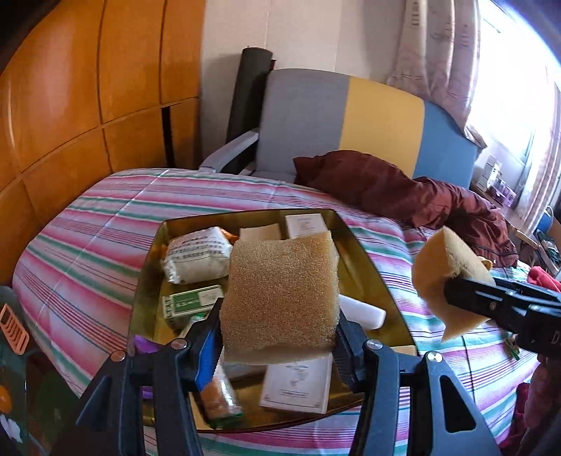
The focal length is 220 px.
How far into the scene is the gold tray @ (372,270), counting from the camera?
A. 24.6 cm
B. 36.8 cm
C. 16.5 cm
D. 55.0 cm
A.
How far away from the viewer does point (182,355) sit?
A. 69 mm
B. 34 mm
A.
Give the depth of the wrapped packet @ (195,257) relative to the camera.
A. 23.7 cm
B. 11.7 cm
A.
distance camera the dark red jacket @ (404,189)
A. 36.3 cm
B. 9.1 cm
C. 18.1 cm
A.
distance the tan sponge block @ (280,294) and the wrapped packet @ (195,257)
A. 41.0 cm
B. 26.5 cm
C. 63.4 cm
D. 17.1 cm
D.
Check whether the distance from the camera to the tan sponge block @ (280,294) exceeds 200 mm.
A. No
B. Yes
A.
